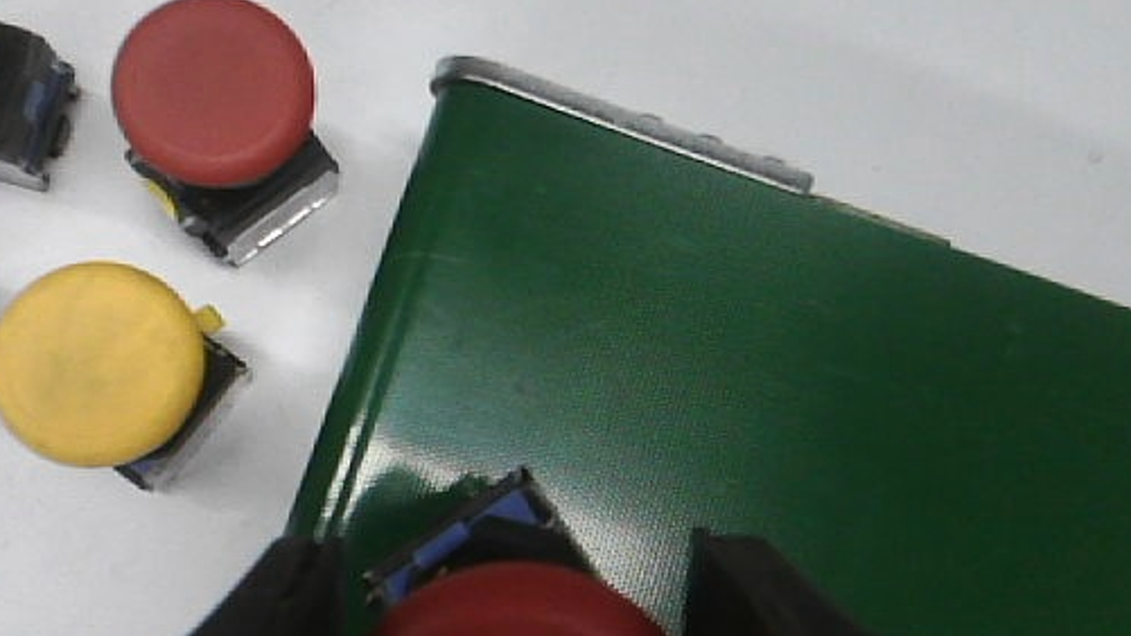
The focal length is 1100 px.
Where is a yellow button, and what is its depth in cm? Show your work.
Location: (95, 352)
Opposite edges: (97, 262), (97, 465)
Size in pixels = 465 - 262 = 203 px
Physical size: about 3.7 cm
Depth = focal length * physical size / size in pixels = 1100 * 3.7 / 203 = 20.0 cm
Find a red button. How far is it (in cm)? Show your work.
Location: (211, 71)
Opposite edges: (114, 90), (312, 90)
Size in pixels = 312 - 114 = 198 px
Physical size: about 3.7 cm
Depth = focal length * physical size / size in pixels = 1100 * 3.7 / 198 = 20.6 cm
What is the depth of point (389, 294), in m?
0.22
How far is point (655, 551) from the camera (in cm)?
21.6
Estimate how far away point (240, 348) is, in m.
0.28
